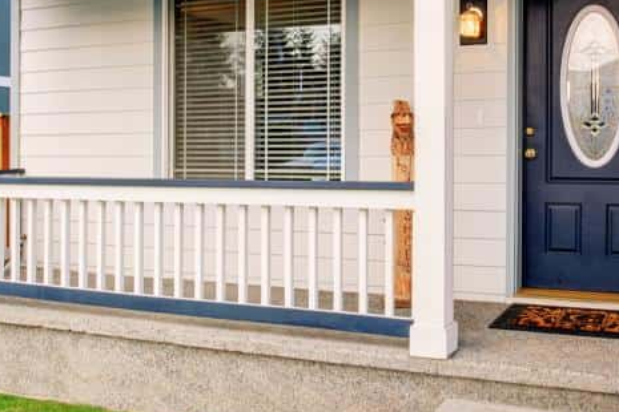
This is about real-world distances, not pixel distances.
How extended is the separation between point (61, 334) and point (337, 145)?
6.27ft

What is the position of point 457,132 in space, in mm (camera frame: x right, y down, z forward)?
(868, -432, 4107)

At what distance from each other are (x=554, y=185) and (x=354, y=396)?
1.73 metres

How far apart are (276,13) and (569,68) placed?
199 cm

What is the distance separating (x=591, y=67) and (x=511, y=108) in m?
0.51

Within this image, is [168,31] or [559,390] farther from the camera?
[168,31]

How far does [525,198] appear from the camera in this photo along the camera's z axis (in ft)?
13.6

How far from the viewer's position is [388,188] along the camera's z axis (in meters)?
3.19

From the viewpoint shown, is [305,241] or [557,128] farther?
[305,241]

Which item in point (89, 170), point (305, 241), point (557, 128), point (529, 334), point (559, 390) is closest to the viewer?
point (559, 390)

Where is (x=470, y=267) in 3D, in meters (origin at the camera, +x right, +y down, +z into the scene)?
(0.95, 0.36, 4.17)

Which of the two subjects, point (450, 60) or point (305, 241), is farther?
point (305, 241)

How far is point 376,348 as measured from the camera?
3.28 meters

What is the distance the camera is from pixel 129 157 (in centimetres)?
540

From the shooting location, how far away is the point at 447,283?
3.08m

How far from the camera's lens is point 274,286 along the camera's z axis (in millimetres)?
4712

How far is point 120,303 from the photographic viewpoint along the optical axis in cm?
401

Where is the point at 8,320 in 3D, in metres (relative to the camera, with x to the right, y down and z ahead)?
(-1.62, 0.61, 4.23)

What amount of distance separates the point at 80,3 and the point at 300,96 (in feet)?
6.55

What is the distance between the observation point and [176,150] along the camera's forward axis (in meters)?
5.30

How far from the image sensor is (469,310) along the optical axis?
3909mm

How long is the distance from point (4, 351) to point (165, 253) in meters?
1.34

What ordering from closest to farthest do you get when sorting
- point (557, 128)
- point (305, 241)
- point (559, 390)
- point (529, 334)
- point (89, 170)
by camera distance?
point (559, 390)
point (529, 334)
point (557, 128)
point (305, 241)
point (89, 170)
